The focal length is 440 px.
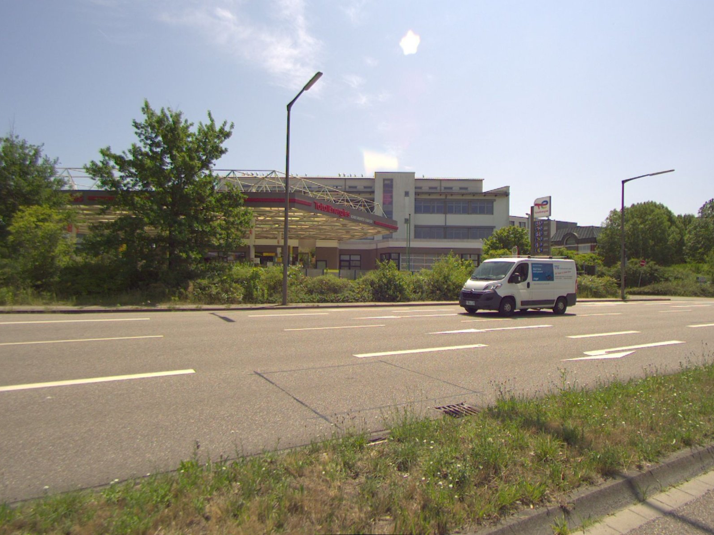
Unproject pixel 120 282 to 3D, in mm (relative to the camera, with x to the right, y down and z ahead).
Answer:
(-10612, 643, 20050)

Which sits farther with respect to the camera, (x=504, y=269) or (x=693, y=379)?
(x=504, y=269)

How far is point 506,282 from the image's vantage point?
16108 mm

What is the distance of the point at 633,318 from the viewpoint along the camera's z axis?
47.6 feet

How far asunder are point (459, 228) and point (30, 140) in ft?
182

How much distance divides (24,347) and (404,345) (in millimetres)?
6622

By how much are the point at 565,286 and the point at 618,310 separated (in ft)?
8.10

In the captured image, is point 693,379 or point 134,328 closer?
point 693,379

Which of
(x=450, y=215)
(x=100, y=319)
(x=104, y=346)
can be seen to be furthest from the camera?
(x=450, y=215)

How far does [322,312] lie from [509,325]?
626 centimetres

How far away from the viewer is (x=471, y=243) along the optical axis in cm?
4289

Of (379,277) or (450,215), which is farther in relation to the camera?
(450,215)

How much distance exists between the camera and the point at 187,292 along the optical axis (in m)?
19.5

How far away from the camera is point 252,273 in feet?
68.5

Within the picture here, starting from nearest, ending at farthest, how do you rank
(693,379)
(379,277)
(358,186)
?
(693,379) < (379,277) < (358,186)

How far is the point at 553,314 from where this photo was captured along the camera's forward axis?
15.6 m

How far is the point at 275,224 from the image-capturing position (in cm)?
3776

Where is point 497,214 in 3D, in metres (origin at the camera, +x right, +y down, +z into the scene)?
(21.83, -7.91, 67.47)

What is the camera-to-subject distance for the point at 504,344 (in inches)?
354

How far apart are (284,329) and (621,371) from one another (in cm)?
690

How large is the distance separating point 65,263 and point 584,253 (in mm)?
66539

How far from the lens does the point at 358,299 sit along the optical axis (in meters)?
21.4

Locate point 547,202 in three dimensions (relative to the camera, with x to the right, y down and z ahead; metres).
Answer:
(13.50, -4.43, 30.70)
